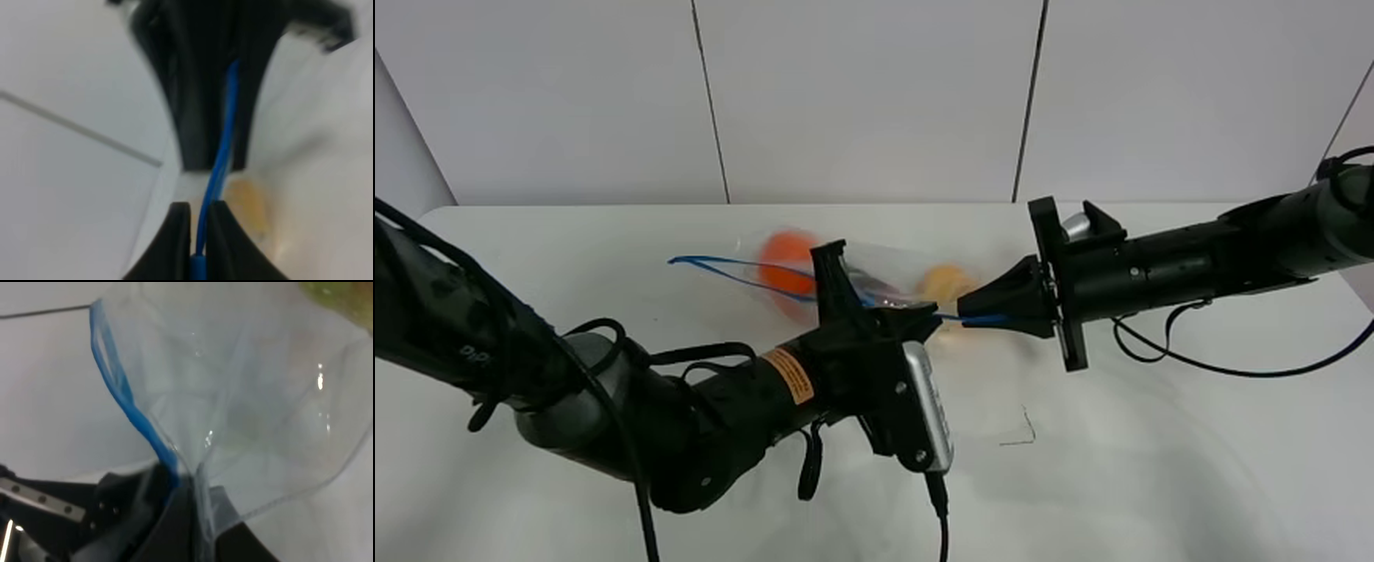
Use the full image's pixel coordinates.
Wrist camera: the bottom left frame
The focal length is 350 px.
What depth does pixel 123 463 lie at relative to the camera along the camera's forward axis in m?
0.982

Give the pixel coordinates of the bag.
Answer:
[262,416]

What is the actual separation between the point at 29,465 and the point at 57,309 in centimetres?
41.6

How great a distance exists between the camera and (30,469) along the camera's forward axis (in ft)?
3.037

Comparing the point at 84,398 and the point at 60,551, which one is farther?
the point at 84,398

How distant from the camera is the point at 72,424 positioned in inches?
34.35

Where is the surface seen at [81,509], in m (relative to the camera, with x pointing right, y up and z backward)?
(-0.031, -0.025, -0.104)

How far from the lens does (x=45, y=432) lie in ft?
2.858

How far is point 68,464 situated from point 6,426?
0.180 meters

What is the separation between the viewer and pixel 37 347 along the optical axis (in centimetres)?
75.3

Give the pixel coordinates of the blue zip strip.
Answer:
(131, 413)

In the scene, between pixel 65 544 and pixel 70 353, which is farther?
pixel 70 353

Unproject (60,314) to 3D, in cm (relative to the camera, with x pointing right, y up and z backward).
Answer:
(-25.8, 21.9, -72.9)

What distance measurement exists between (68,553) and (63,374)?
753 mm

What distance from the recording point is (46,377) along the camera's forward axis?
79.1 centimetres

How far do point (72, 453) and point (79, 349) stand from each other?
291mm

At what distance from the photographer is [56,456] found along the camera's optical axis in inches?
36.23

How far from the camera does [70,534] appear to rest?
0.319ft

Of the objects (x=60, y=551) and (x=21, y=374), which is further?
(x=21, y=374)
